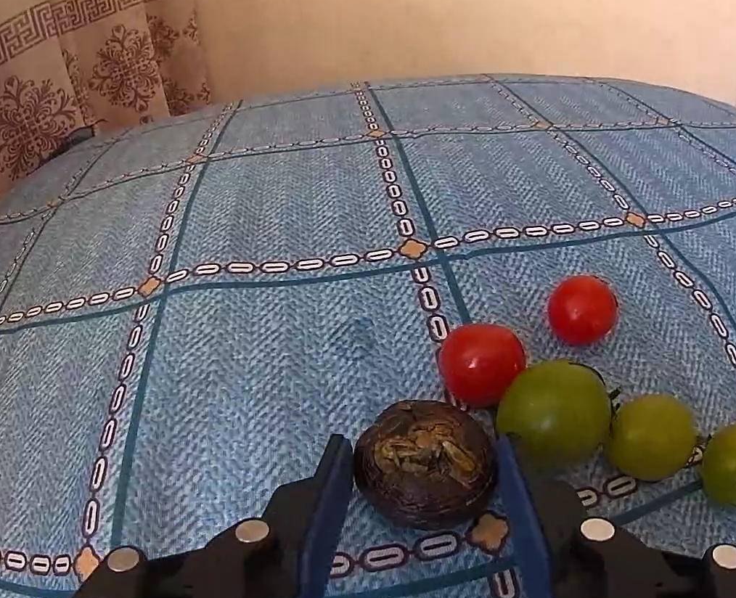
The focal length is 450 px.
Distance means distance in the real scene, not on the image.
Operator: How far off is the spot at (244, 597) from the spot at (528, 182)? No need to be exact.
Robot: About 24 cm.
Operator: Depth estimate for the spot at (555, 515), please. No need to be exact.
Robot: About 8 cm.
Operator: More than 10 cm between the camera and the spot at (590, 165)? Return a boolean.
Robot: True
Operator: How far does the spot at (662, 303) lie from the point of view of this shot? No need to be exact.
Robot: About 17 cm.
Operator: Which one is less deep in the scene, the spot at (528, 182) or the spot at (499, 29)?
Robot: The spot at (528, 182).
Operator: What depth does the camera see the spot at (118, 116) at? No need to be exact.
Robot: About 57 cm.
